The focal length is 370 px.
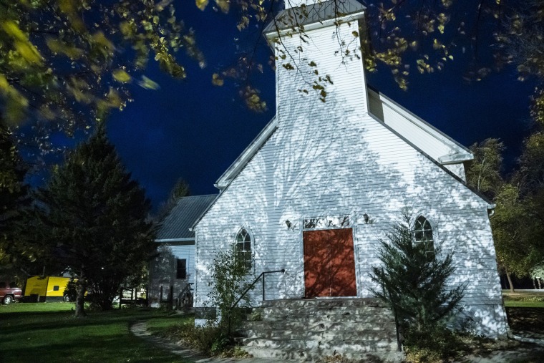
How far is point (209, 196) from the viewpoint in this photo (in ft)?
98.1

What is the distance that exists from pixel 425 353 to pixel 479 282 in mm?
3969

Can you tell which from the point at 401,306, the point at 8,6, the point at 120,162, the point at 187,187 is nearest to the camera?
the point at 8,6

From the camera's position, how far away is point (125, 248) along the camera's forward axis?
2225 centimetres

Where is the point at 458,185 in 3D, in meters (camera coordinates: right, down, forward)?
(5.91, 0.11, 11.85)

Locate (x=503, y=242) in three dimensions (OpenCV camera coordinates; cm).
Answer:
(1654, 435, 2669)

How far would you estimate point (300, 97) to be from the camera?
587 inches

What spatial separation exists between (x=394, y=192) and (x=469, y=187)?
2.25 meters

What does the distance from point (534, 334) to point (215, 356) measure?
889 cm

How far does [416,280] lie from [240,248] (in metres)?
6.52

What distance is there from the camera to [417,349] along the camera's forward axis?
8586 mm

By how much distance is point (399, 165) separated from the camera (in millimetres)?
12641

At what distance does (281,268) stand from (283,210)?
2059 millimetres

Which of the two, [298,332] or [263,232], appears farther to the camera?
[263,232]

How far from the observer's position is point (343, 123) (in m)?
13.8

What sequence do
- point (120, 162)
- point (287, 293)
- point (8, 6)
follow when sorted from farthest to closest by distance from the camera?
1. point (120, 162)
2. point (287, 293)
3. point (8, 6)

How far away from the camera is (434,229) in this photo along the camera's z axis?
11898 millimetres

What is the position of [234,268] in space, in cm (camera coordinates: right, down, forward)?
(-115, 265, 1144)

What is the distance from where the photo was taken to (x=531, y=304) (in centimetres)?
2080

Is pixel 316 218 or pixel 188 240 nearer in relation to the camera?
pixel 316 218

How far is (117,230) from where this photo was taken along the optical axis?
2252 cm

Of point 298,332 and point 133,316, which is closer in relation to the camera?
point 298,332

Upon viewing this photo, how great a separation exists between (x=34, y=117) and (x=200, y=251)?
12.2 metres
